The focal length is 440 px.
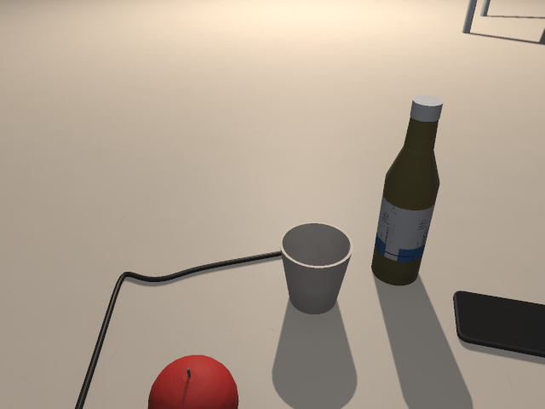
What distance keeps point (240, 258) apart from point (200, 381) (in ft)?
0.780

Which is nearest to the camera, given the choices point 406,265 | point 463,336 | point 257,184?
point 463,336

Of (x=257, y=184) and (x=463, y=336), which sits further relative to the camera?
(x=257, y=184)

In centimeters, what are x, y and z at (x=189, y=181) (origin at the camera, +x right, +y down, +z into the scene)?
(-14.6, -4.0, 76.9)

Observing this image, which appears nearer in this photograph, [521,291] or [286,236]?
[286,236]

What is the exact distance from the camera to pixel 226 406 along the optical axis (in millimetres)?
362

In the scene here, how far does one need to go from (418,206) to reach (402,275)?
103 millimetres

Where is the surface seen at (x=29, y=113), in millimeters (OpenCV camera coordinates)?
(-575, -214, 1036)

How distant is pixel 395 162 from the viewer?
1.604 feet

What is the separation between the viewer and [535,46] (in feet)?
4.988

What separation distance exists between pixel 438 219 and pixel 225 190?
34.5 cm

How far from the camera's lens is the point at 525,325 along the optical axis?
0.488 metres

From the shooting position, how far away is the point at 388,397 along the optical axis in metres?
0.425

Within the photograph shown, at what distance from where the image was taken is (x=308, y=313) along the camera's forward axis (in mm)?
514

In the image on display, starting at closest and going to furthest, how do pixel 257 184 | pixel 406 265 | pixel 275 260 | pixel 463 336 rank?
pixel 463 336 < pixel 406 265 < pixel 275 260 < pixel 257 184

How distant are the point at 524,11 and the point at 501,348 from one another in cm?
211.7

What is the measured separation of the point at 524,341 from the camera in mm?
470

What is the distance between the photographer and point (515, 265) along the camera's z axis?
0.583 m

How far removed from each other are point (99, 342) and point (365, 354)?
287 mm

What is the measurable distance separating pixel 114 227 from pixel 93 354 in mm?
238

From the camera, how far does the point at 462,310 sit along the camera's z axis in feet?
1.661

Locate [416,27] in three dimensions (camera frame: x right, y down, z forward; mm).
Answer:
(585, -717, 1776)
